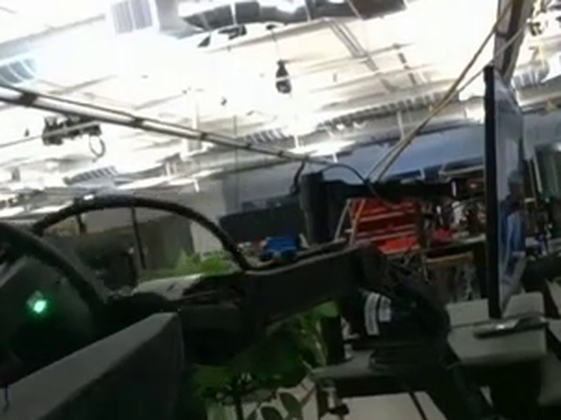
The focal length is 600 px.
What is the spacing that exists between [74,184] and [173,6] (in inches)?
84.52

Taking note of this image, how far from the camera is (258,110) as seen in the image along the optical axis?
531.5cm

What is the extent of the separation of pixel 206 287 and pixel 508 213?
831 millimetres

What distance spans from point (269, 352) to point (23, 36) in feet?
13.82

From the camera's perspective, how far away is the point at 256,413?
59.8 centimetres

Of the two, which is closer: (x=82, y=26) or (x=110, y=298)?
(x=110, y=298)

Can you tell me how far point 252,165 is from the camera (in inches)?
217.75

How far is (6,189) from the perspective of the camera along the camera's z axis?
5260 mm

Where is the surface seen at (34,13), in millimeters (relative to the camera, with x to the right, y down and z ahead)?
(-1562, -1254, 4079)

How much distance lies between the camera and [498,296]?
3.191 ft

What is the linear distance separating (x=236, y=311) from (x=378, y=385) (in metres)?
0.91

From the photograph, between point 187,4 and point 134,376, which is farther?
point 187,4

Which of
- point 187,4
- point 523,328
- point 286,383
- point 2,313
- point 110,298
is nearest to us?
point 2,313

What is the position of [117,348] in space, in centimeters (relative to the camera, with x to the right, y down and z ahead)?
(-2.4, 2.1, 9.2)

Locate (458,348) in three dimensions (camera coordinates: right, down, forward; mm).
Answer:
(346, 270, 1126)

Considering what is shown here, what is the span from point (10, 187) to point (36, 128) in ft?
1.78

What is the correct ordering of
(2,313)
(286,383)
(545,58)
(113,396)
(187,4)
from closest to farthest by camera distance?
1. (113,396)
2. (2,313)
3. (286,383)
4. (187,4)
5. (545,58)

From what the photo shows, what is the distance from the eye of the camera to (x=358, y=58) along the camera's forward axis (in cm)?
518.4

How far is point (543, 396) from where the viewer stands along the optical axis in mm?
1026

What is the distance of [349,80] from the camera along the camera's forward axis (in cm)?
528.2

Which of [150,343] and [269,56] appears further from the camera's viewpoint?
[269,56]

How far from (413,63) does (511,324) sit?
172.68 inches

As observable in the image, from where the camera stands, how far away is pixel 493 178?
975 millimetres
